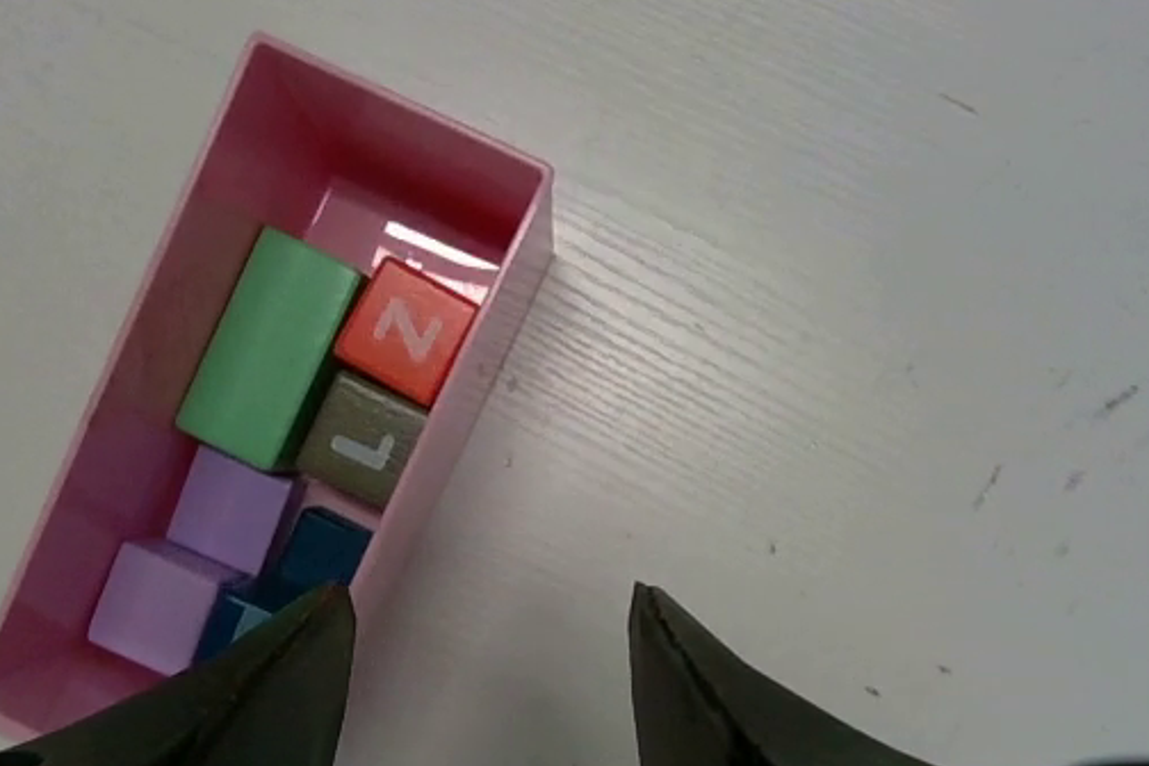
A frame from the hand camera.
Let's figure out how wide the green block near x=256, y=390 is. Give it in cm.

3.1 centimeters

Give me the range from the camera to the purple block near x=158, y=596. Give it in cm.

23.8 centimeters

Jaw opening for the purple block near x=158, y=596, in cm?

2.9 centimeters

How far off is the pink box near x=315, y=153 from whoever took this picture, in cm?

24.4 centimeters

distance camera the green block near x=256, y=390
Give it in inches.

9.2 inches

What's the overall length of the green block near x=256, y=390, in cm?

5.7 centimeters

